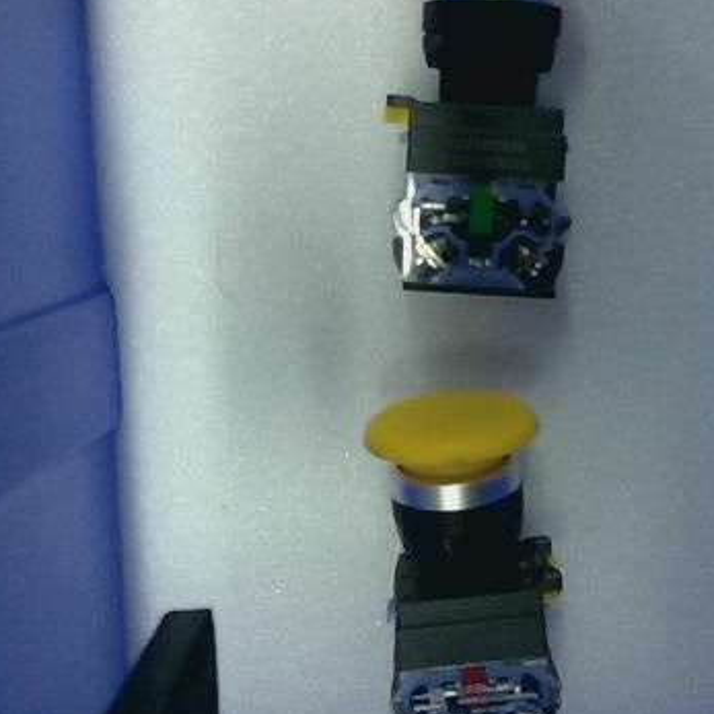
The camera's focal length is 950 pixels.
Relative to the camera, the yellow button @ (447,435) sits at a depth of 21.0 centimeters.
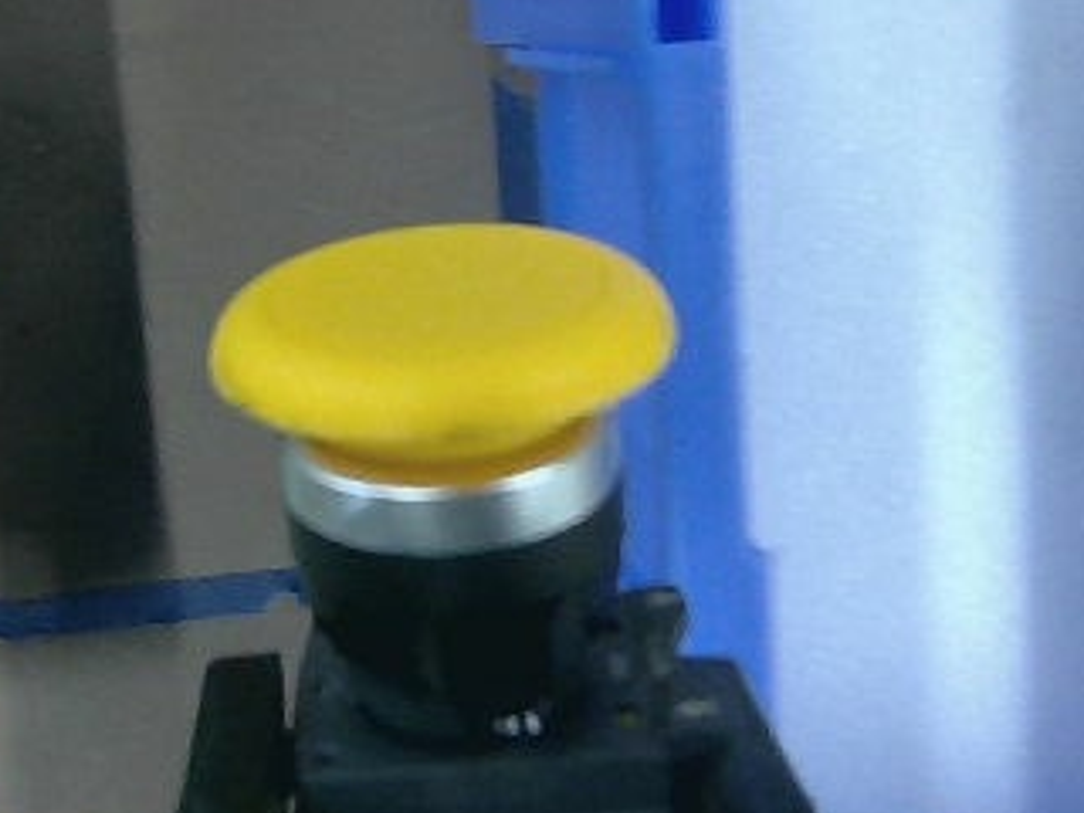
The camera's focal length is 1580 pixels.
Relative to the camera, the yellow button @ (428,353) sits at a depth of 13.5 centimeters.
